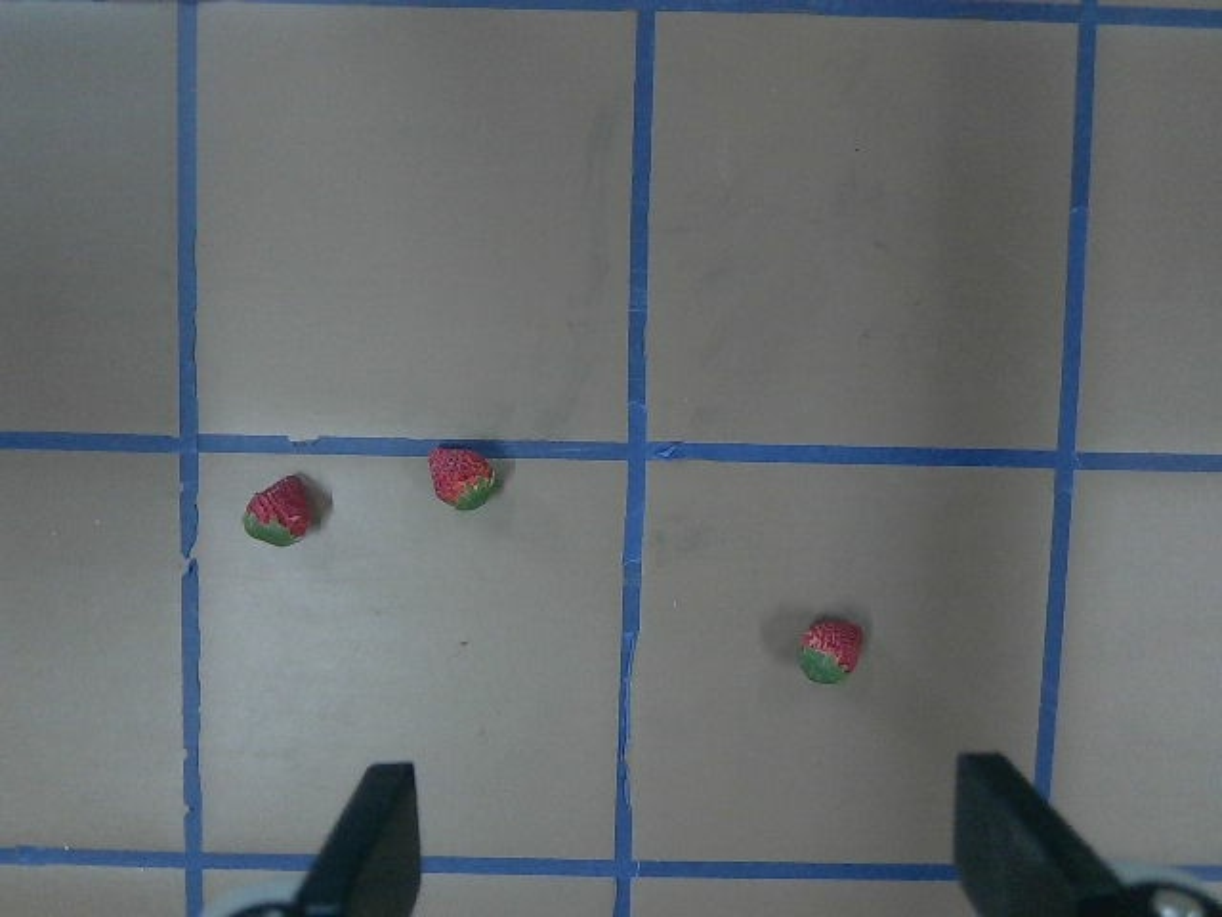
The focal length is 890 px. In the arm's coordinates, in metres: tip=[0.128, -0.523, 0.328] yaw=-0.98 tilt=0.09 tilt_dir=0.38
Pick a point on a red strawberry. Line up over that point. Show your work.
Red strawberry: pixel (277, 511)
Spot straight below the gripper: (632, 557)
Error right in the picture ≈ -0.182 m
Error up in the picture ≈ 0.032 m
Picture right, in the arm's axes = (cos(yaw), sin(yaw)) = (cos(-0.98), sin(-0.98)) = (0.557, -0.830)
Picture up, in the arm's axes = (-sin(yaw), cos(yaw)) = (0.830, 0.557)
Move = error right · picture right + error up · picture up = -0.182 · (0.557, -0.830) + 0.032 · (0.830, 0.557) = (-0.075, 0.169) m
Goal = tip + move = (0.128, -0.523) + (-0.075, 0.169) = (0.053, -0.354) m
Length of the move = √((-0.075)² + 0.169²) = 0.185 m
Lined up to begin with (within 0.02 m)? 0.185 ≥ 0.02, so no
